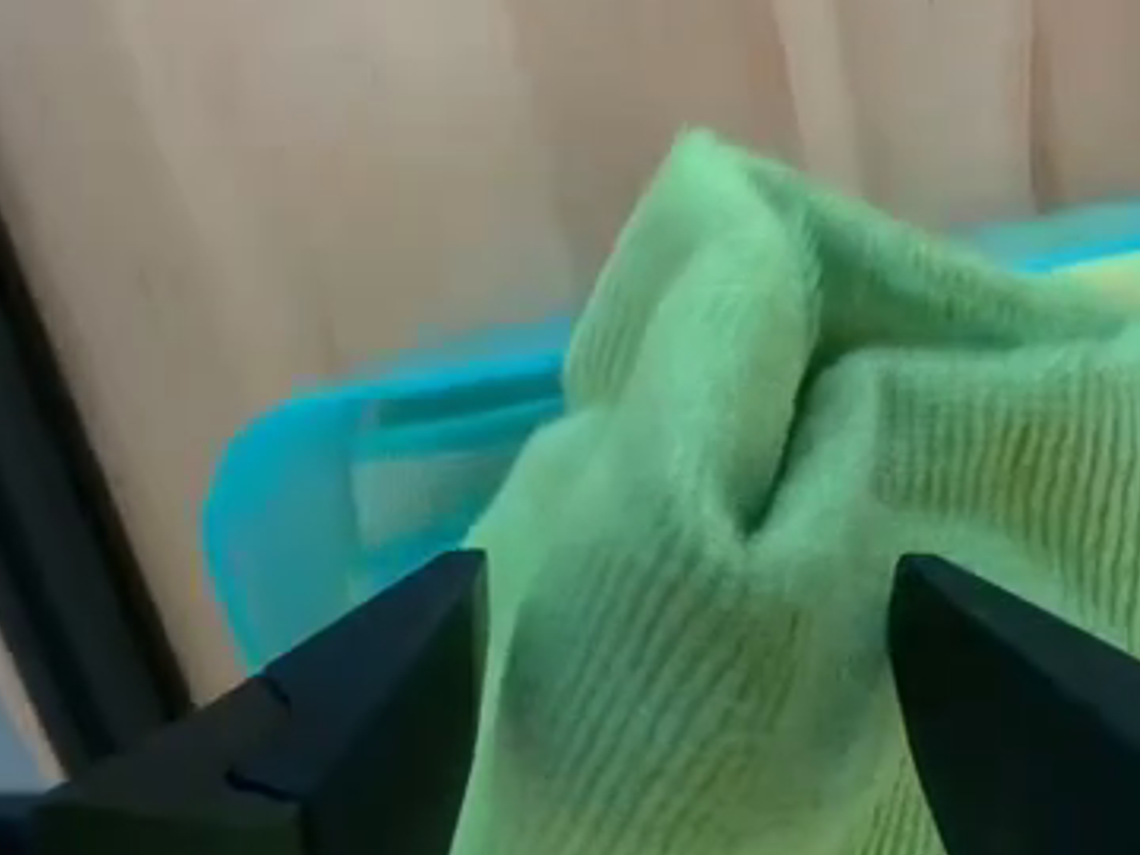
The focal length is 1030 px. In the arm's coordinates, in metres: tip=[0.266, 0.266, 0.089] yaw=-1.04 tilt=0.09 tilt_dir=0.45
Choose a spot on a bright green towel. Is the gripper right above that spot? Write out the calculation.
Bright green towel: pixel (850, 571)
Spot straight below the gripper: (699, 600)
Gap right in the image: about 0.015 m
Gap up in the image: about 0.004 m
Image right, in the arm's axes = (cos(yaw), sin(yaw)) = (cos(-1.04), sin(-1.04)) = (0.506, -0.862)
Image up, in the arm's axes = (-sin(yaw), cos(yaw)) = (0.862, 0.506)
Move = gap right * image right + gap up * image up = 0.015 * (0.506, -0.862) + 0.004 * (0.862, 0.506) = (0.011, -0.011) m
Goal = tip + move = (0.266, 0.266) + (0.011, -0.011) = (0.277, 0.255) m
Length of the move = sqrt(0.011^2 + (-0.011)^2) = 0.016 m
Lined up (within 0.02 m)? 0.016 < 0.02, so yes
